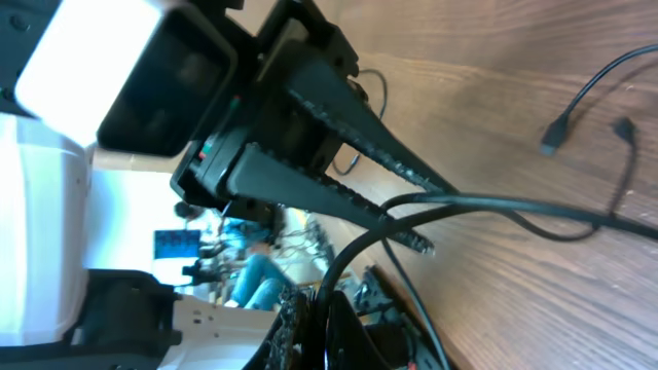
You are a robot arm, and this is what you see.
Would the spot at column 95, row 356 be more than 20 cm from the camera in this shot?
yes
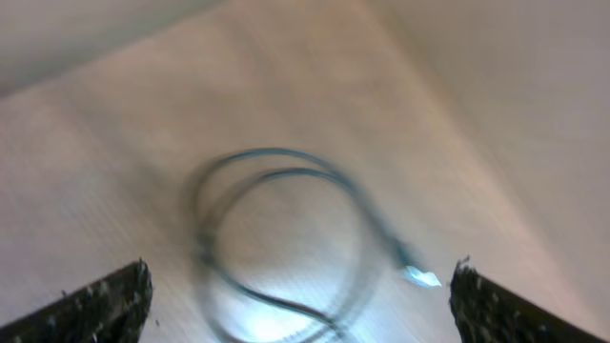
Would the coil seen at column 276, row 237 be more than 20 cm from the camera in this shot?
yes
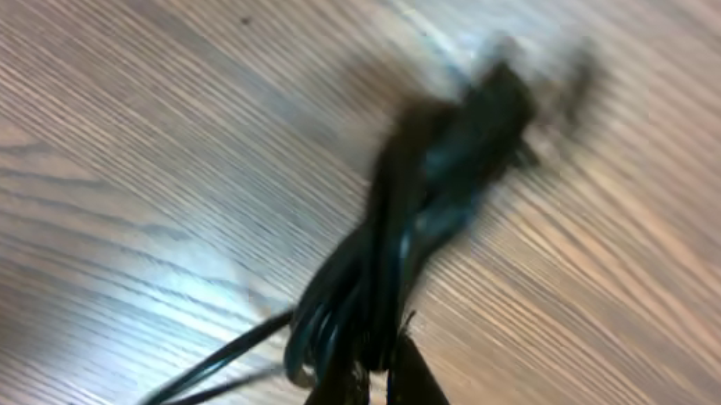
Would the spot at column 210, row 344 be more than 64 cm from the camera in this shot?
no
